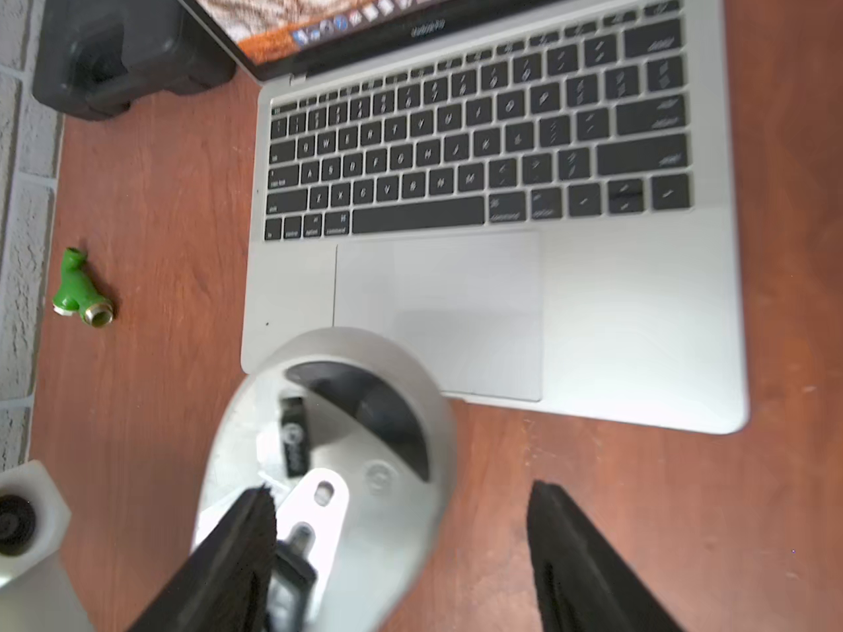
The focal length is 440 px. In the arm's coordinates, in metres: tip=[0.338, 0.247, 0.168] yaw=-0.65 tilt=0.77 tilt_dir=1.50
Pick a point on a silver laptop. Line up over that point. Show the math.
Silver laptop: pixel (476, 27)
Where the gripper would land: (545, 413)
Gap right in the image ≈ -0.032 m
Gap up in the image ≈ 0.213 m
Image right, in the arm's axes = (cos(yaw), sin(yaw)) = (cos(-0.65), sin(-0.65)) = (0.796, -0.605)
Image up, in the arm's axes = (-sin(yaw), cos(yaw)) = (0.605, 0.796)
Move = gap right × image right + gap up × image up = -0.032 × (0.796, -0.605) + 0.213 × (0.605, 0.796) = (0.103, 0.189) m
Target = tip + move = (0.338, 0.247) + (0.103, 0.189) = (0.441, 0.436) m
Distance to move = √(0.103² + 0.189²) = 0.215 m
Already lined up (within 0.02 m)? 0.215 ≥ 0.02, so no
